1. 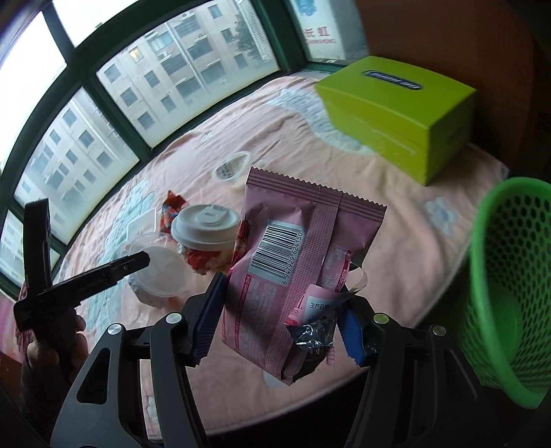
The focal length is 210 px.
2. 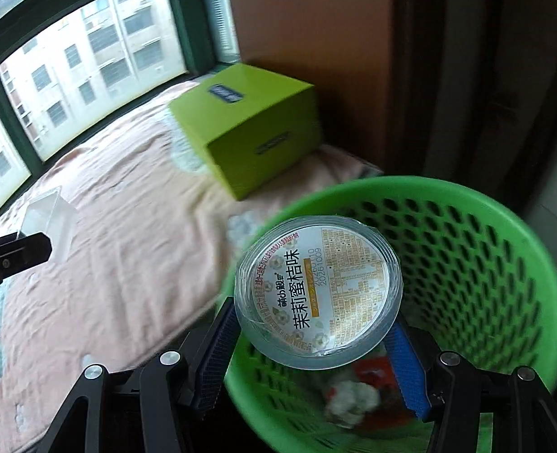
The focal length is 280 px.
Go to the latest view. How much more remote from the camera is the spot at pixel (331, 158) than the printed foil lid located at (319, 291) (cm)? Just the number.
22.8
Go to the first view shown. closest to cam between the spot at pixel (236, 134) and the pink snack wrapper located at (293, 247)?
pink snack wrapper located at (293, 247)
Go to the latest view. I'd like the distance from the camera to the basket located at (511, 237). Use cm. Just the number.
18.1
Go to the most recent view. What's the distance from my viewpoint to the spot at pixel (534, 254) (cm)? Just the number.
15.2
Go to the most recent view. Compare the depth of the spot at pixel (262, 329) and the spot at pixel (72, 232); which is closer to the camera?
spot at pixel (262, 329)
